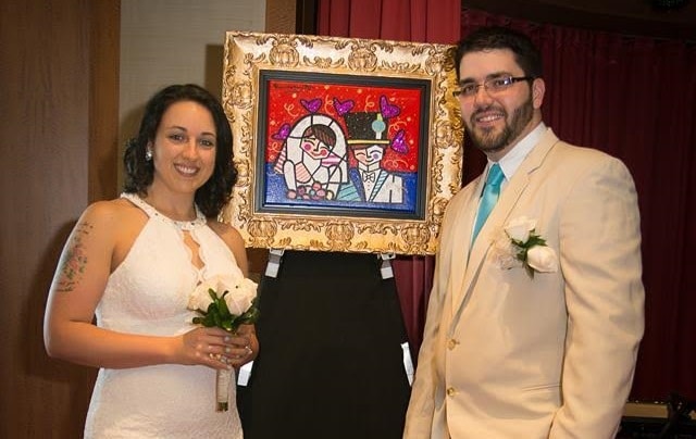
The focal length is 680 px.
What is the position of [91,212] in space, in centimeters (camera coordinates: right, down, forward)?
(-74, -2, 194)

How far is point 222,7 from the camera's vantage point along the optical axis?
3338mm

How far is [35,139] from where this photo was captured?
3.04 metres

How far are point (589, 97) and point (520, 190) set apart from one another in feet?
13.0

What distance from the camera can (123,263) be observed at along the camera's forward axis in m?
1.93

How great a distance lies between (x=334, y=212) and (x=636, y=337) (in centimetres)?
120

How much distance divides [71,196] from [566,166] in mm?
2259

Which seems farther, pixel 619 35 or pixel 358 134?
pixel 619 35

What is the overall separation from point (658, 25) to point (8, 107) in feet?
15.4

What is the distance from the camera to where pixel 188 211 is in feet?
7.19

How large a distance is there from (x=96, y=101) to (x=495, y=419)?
230cm

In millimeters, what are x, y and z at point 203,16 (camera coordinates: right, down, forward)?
(-712, -1002, 3342)

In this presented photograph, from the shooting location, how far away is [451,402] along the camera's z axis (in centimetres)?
194

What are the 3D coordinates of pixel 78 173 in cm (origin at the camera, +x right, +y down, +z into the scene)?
(-123, -21, 310)

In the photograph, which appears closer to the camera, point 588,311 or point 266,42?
point 588,311

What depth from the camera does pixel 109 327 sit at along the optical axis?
195cm

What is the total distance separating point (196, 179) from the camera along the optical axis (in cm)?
210

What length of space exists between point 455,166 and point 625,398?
1.13m

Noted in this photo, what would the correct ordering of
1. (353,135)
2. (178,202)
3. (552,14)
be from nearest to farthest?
(178,202) < (353,135) < (552,14)

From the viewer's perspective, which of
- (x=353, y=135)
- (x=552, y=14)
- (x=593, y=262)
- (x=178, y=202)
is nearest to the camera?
(x=593, y=262)

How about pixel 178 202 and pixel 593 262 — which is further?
pixel 178 202

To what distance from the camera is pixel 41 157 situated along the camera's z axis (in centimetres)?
305

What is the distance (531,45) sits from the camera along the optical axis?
1977 millimetres
